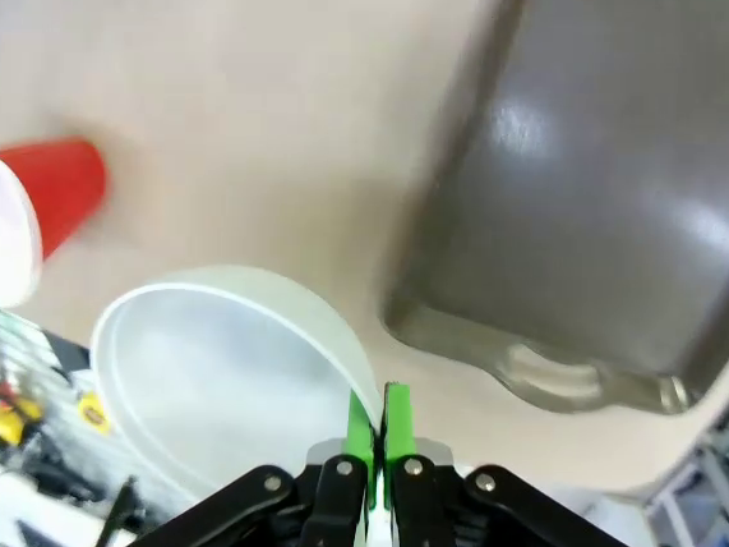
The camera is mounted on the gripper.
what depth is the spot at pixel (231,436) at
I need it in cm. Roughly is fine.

17 cm

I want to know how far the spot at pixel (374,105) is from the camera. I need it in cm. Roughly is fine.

26 cm

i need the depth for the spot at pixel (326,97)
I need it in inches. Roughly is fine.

10 in

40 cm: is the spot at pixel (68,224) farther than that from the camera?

No

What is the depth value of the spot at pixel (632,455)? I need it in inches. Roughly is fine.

15 in

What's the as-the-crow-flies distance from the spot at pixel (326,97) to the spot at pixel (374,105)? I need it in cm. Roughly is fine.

3 cm

